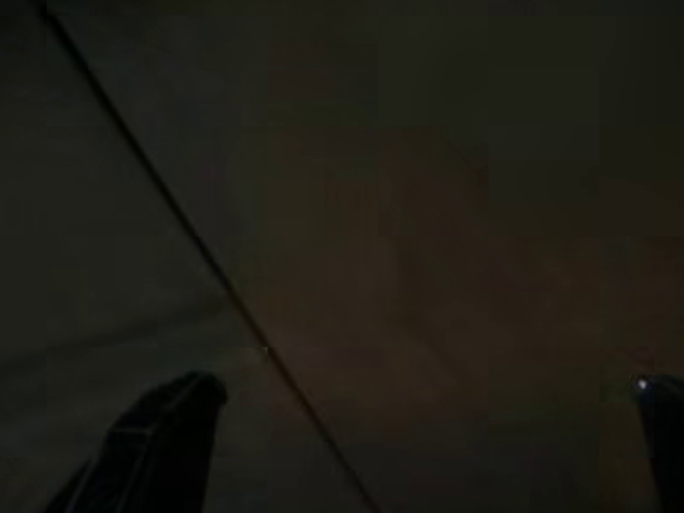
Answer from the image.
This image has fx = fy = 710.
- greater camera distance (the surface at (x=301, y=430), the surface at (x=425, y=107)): the surface at (x=301, y=430)
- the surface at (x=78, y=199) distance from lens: 9.9 in
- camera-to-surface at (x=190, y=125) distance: 9.3 in
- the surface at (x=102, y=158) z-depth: 9.5 in
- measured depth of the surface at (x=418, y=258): 11.6 in
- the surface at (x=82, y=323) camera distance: 11.5 in
